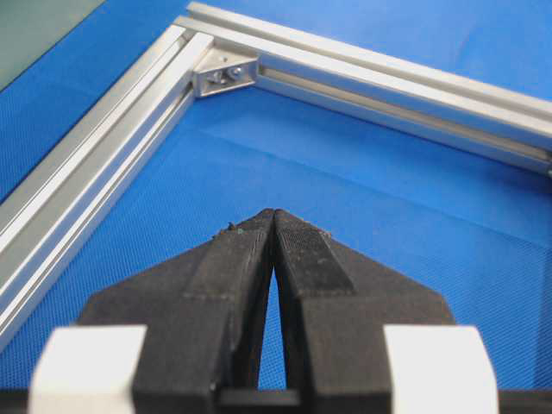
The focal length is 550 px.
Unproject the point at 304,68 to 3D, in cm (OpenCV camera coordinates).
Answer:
(2.2, -8.0, 32.3)

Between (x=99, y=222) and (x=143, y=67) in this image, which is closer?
(x=99, y=222)

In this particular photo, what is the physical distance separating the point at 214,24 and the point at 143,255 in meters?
0.171

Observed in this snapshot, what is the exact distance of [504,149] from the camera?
0.301 m

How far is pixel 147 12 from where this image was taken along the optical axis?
0.393 meters

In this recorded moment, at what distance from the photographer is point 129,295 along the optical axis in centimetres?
7.3

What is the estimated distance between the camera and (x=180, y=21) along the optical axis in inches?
13.68

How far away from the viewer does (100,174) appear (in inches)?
10.34

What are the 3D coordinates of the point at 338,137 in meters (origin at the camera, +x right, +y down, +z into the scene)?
(0.041, -0.038, 0.315)

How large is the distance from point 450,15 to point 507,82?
8.5 cm

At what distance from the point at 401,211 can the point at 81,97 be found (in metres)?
0.198

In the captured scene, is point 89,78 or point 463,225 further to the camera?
point 89,78

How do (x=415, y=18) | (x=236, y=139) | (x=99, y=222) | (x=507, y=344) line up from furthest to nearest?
1. (x=415, y=18)
2. (x=236, y=139)
3. (x=99, y=222)
4. (x=507, y=344)

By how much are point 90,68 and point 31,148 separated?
0.250 feet

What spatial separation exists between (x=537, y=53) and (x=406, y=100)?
146 mm

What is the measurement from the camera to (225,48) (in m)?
0.339

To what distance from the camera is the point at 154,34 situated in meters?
0.375

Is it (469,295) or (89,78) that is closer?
(469,295)

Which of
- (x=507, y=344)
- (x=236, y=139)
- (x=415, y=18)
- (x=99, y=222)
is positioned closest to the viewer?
(x=507, y=344)

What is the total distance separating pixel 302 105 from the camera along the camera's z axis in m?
0.332

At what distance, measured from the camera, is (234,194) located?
28.3 centimetres

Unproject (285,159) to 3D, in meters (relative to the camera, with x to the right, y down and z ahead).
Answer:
(0.010, -0.024, 0.301)

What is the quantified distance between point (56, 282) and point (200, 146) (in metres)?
0.107
